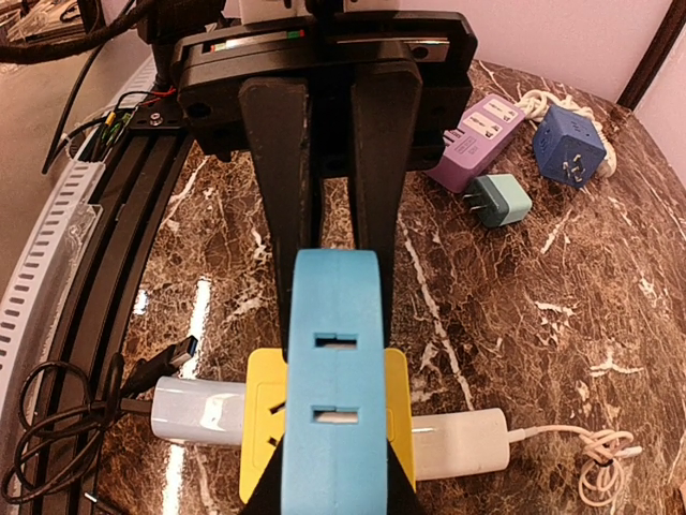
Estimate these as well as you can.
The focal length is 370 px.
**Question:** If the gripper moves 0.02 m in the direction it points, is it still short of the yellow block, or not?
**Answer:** Yes

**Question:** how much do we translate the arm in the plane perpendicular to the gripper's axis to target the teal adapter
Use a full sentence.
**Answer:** Pointing the fingers straight at the teal adapter calls for a shift of 0.133 m right and 0.012 m up.

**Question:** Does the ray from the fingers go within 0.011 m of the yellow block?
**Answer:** No

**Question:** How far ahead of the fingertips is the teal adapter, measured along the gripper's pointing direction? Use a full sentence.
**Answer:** The remaining forward travel before the fingers are even with the teal adapter is 0.210 m.

